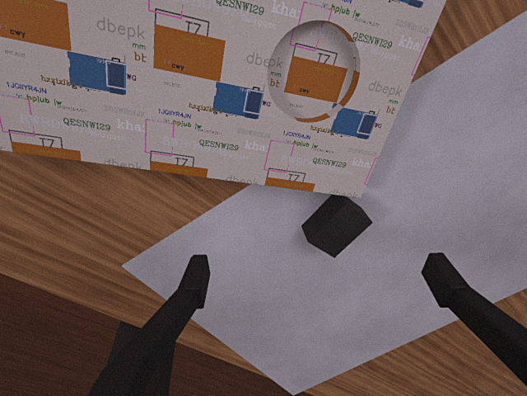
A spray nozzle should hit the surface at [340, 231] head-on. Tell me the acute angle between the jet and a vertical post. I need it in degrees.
0°

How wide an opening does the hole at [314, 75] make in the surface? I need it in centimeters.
4.6cm

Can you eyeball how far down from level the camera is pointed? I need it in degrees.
58°

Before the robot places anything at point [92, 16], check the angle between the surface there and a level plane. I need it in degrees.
0°

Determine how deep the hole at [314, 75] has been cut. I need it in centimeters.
0.8cm

